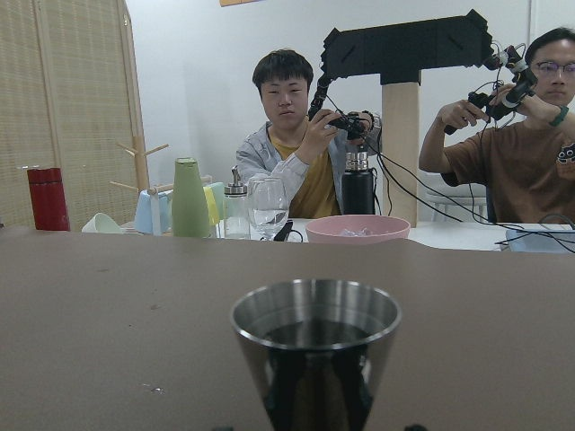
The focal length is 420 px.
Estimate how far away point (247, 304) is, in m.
0.129
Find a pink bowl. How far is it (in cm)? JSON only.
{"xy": [348, 226], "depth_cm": 87.9}
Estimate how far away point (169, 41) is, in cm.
272.0
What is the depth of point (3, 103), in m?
1.396
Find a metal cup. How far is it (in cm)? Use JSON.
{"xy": [314, 337], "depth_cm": 13.7}
